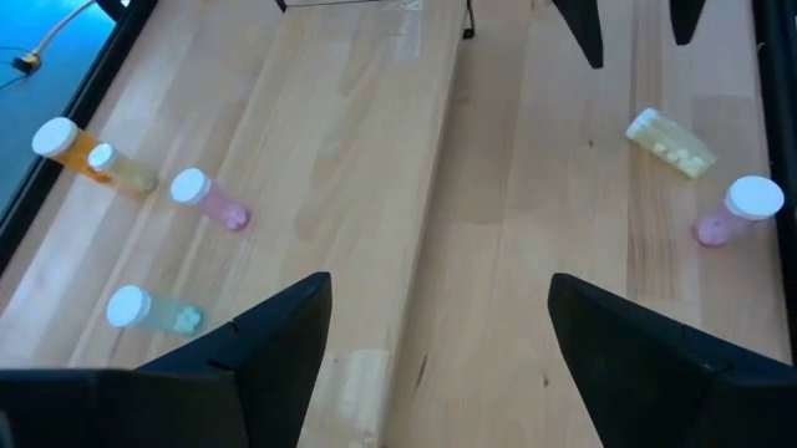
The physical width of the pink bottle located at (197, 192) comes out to 23 millimeters.
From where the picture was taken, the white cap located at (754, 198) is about 238 millimeters away.
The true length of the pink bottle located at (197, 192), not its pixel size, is 65 millimeters.
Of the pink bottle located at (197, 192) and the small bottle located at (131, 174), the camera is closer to the pink bottle.
